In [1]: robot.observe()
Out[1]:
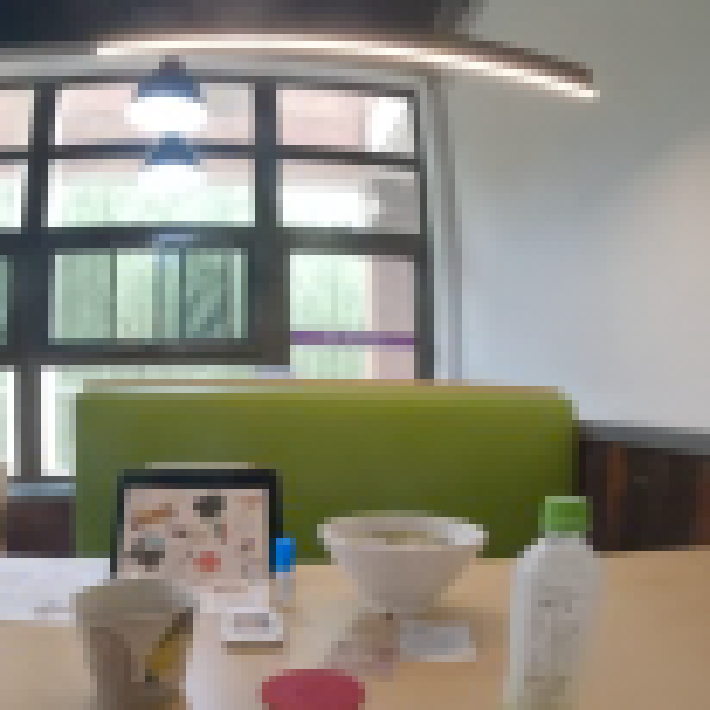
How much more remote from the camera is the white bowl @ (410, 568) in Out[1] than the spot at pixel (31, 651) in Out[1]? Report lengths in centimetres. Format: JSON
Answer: {"answer_cm": 13.8}
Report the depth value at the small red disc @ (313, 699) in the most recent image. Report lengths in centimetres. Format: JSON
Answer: {"answer_cm": 43.3}
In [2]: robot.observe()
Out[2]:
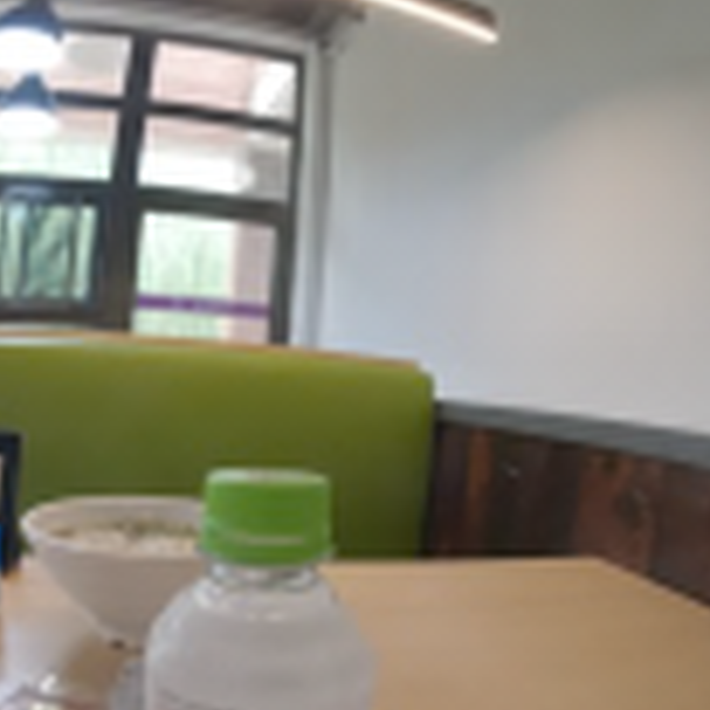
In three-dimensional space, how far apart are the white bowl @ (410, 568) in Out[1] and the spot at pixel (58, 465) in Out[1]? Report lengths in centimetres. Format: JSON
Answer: {"answer_cm": 290.8}
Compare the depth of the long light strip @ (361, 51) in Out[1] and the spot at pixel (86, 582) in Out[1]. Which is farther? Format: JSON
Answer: {"answer": "long light strip @ (361, 51) in Out[1]"}
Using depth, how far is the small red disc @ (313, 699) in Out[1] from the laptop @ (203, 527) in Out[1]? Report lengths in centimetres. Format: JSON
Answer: {"answer_cm": 44.3}
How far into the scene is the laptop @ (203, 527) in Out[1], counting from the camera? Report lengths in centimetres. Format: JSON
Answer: {"answer_cm": 83.1}
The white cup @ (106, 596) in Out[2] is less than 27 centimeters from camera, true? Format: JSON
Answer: {"answer": false}
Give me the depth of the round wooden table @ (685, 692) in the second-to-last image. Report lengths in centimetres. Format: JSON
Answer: {"answer_cm": 42.5}
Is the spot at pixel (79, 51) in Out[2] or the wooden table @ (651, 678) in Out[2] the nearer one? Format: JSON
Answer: {"answer": "wooden table @ (651, 678) in Out[2]"}
